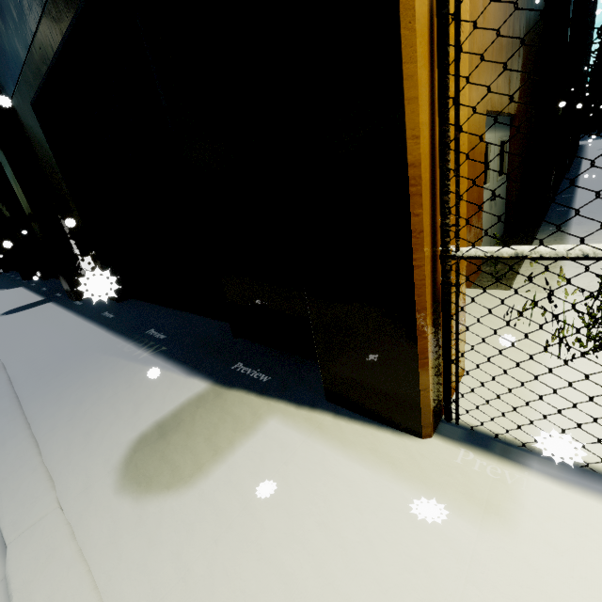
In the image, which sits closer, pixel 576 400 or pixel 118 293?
pixel 576 400

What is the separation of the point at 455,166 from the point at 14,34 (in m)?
8.15

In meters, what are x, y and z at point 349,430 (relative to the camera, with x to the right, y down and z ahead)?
(0.40, 1.06, 2.47)

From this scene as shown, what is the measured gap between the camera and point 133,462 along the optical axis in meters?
2.58

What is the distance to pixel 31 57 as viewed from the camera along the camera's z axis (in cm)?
534

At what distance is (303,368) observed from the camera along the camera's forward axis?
3436mm

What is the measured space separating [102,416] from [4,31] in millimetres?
7570

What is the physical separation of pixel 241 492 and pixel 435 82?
2824 mm

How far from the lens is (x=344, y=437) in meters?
2.41

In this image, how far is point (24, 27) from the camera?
5031 millimetres

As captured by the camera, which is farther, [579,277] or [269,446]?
[579,277]

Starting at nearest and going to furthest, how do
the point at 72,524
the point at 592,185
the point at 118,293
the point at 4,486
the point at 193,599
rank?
the point at 193,599, the point at 72,524, the point at 4,486, the point at 118,293, the point at 592,185

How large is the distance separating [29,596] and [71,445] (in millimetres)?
1406

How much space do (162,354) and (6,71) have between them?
7.41 m

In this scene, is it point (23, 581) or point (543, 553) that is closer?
point (543, 553)

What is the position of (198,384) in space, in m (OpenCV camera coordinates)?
(-1.21, 0.97, 3.52)

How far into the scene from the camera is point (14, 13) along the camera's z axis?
16.6 ft

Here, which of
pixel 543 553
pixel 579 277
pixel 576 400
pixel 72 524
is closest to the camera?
pixel 543 553

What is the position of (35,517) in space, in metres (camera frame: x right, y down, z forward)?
(-1.97, 1.60, 2.23)

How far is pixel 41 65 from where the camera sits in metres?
5.18

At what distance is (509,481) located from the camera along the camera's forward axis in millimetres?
1870

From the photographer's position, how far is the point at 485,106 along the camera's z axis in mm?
4332

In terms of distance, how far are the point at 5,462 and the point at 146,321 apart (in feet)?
11.0
